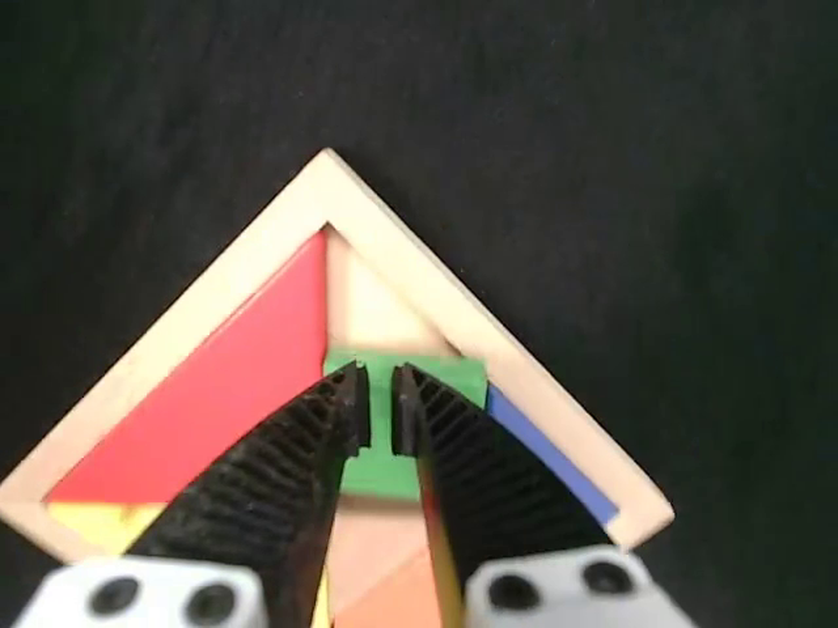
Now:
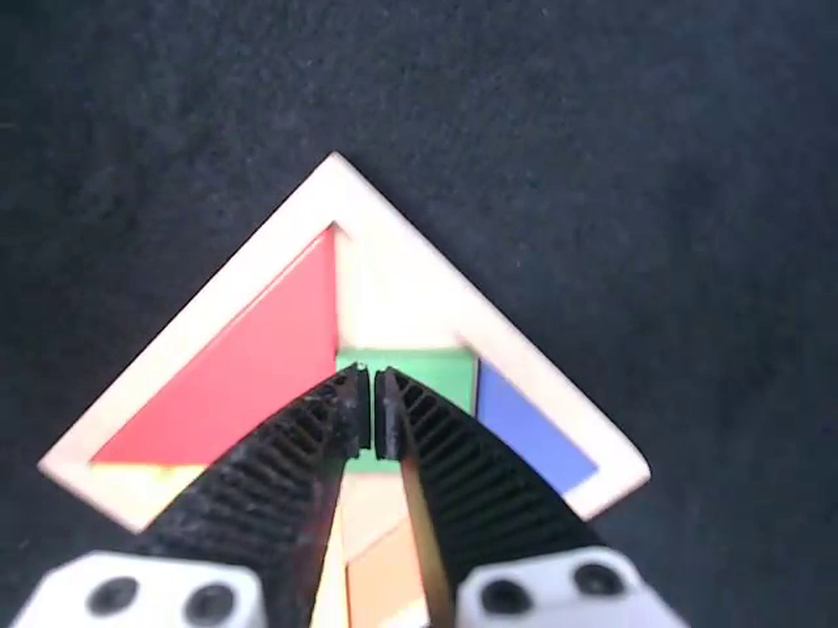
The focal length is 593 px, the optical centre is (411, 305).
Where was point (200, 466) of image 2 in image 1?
hidden
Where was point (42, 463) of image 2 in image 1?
out of view
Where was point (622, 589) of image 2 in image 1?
on the gripper
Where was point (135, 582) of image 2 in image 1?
on the gripper
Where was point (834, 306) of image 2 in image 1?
out of view
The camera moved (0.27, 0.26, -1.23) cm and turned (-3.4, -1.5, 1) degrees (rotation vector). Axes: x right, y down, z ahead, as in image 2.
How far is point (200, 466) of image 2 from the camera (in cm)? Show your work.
Match in image 1: hidden, so can't triangulate
Depth ≈ 17.3 cm
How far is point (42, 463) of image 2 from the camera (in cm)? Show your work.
Match in image 1: out of view, so can't triangulate
Depth ≈ 17.5 cm
